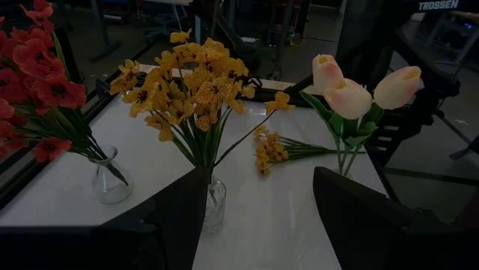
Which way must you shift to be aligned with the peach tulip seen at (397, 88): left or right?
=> right
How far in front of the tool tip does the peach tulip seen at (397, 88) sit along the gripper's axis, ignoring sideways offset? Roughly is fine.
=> 13 centimetres
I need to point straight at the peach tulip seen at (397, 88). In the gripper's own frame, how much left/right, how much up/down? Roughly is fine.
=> right by 13 centimetres / up by 2 centimetres
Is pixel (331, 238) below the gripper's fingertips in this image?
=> yes
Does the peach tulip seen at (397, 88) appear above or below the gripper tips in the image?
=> above
